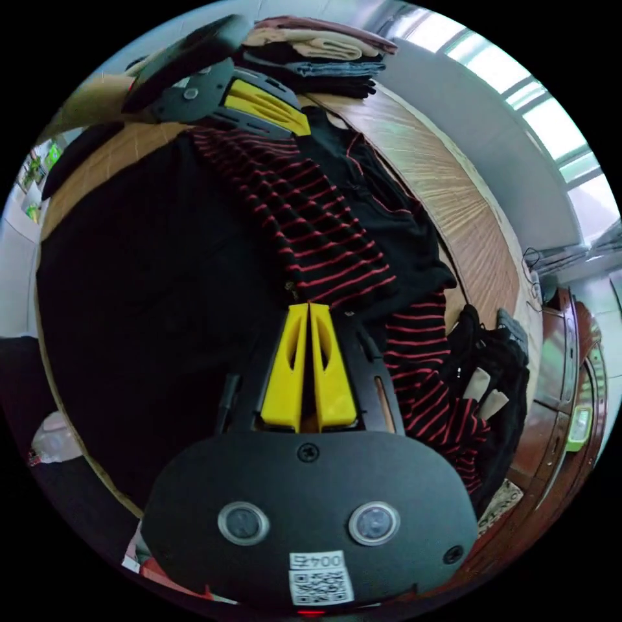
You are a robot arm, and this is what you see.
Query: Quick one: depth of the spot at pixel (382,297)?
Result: approx. 17.0 cm
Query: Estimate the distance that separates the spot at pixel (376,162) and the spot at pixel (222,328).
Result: approx. 30.3 cm
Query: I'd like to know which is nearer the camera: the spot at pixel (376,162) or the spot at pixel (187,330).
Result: the spot at pixel (187,330)
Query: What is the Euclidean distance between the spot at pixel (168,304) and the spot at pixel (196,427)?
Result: approx. 10.8 cm
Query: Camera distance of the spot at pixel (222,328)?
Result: approx. 13.7 cm
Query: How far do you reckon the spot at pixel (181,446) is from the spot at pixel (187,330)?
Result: approx. 10.8 cm
